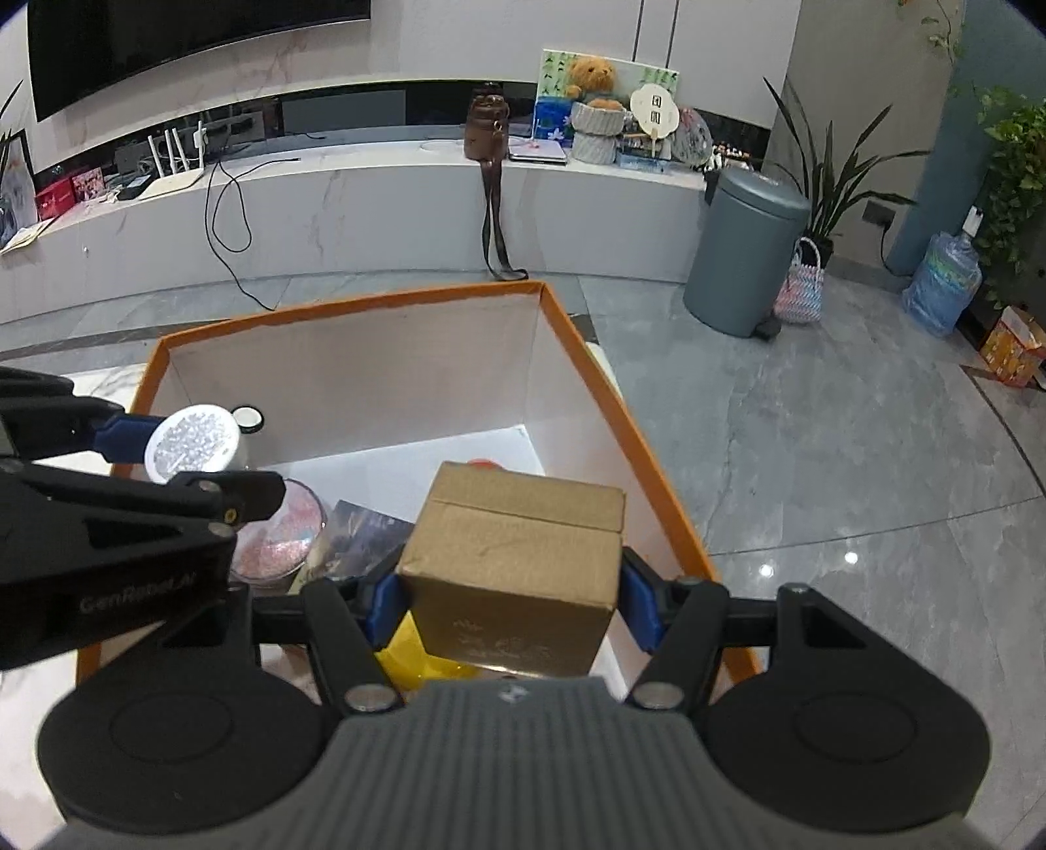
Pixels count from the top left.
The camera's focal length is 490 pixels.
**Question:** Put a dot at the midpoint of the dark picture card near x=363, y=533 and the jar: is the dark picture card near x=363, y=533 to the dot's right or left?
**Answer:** right

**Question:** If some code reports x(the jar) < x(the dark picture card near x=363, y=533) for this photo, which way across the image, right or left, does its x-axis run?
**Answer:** right

